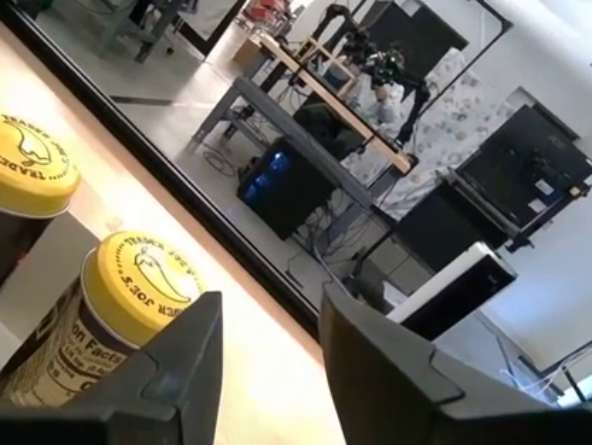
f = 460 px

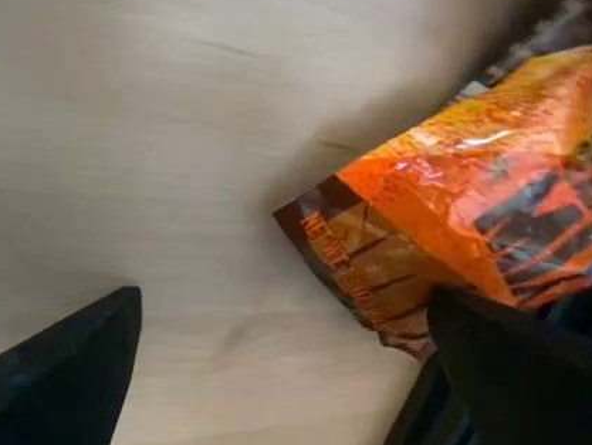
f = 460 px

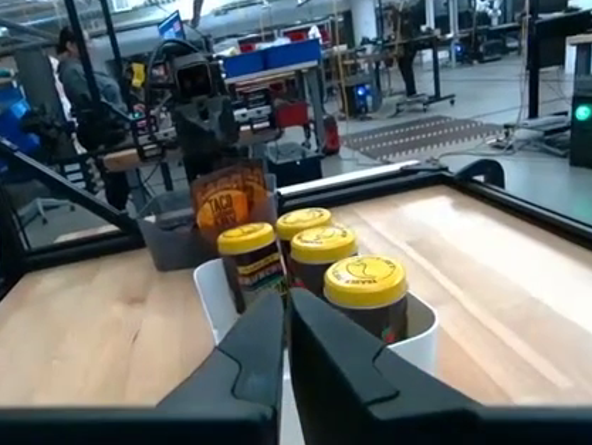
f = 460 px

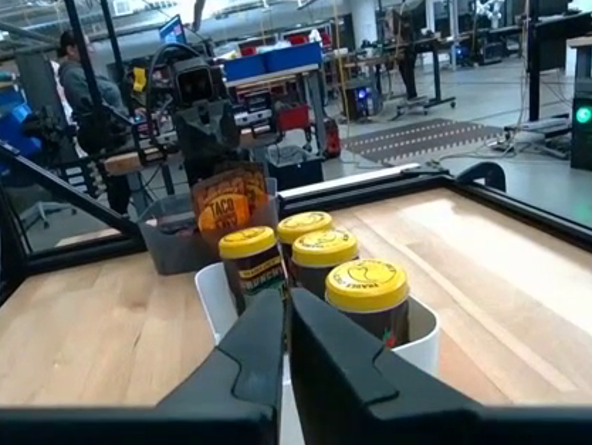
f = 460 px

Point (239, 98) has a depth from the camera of 61 cm.
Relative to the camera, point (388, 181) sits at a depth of 84 cm.
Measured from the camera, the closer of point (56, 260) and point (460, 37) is point (56, 260).
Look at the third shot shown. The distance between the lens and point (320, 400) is 8 cm.
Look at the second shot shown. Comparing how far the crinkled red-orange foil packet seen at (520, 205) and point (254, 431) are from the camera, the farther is point (254, 431).
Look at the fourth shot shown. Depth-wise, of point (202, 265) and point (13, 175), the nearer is point (202, 265).
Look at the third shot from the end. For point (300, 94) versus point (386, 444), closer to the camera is point (300, 94).
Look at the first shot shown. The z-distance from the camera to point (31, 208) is 15 cm.
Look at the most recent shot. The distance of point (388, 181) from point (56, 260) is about 58 cm.
